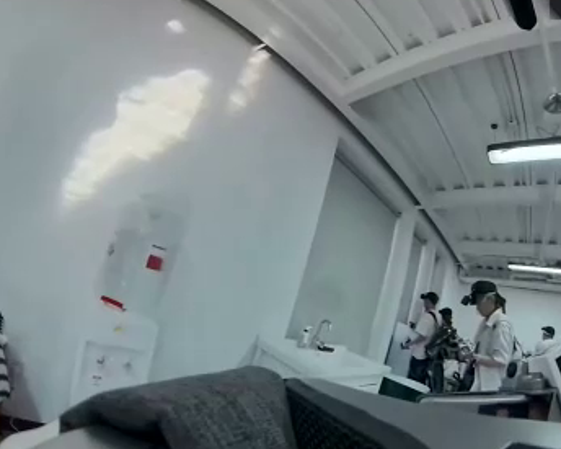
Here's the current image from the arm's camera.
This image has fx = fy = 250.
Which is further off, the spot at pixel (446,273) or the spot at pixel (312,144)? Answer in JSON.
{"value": "spot at pixel (446,273)"}
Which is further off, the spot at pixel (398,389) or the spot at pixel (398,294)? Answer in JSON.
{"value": "spot at pixel (398,294)"}
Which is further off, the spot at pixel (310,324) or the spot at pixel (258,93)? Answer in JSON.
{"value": "spot at pixel (310,324)"}
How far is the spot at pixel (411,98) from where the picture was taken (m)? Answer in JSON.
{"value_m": 1.87}
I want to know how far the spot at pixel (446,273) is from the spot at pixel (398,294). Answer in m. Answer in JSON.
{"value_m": 2.02}
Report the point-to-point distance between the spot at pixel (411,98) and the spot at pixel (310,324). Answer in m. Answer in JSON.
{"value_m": 2.13}
